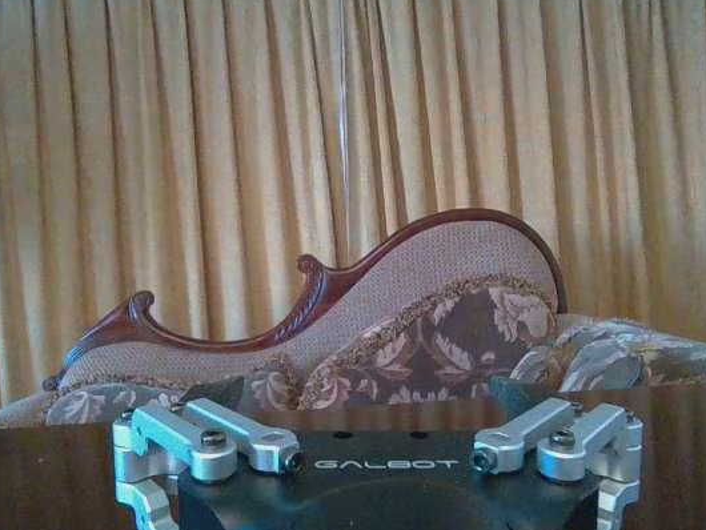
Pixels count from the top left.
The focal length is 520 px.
Question: What's the straight distance from point (542, 216) over to point (568, 3)? I need it in m. Answer in JSON.
Answer: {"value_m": 0.92}

Question: Along the viewing direction, how far away is point (568, 3)? I need it in m. Answer in JSON.
Answer: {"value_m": 2.23}

Question: Who's farther from the camera here, point (676, 498) or point (542, 216)? Answer in JSON.
Answer: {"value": "point (542, 216)"}

Question: Quick check: how far is point (378, 152) from point (657, 528)? I need it in m. Answer in JSON.
Answer: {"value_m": 2.04}

Question: closer to camera: point (657, 528) or point (378, 152)? Answer in JSON.
Answer: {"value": "point (657, 528)"}

Question: Could you estimate how far point (1, 274) is from the camera? I need it in m. Answer in JSON.
Answer: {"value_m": 2.21}

Question: What is the distance between the camera and point (424, 152)? I need it in m. Answer in JSON.
Answer: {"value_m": 2.24}

